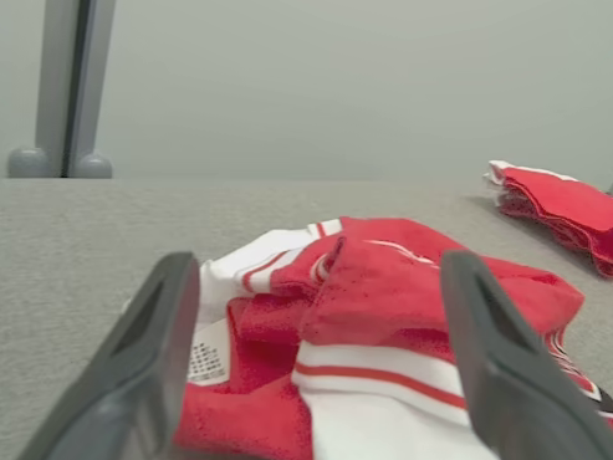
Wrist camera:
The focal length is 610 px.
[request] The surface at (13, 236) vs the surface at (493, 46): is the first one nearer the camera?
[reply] yes
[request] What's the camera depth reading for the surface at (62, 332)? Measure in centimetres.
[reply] That's 26.7 cm.
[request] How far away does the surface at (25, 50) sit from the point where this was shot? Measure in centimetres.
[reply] It's roughly 62.3 cm from the lens.
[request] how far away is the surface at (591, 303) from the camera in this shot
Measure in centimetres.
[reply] 45.8 cm.
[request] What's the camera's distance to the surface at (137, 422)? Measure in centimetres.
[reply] The depth is 8.0 cm.
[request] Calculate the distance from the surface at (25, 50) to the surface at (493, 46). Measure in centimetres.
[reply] Estimated: 63.0 cm.
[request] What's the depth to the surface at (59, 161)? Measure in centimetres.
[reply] 70.6 cm.
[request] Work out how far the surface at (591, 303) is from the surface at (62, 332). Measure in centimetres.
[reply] About 37.5 cm.
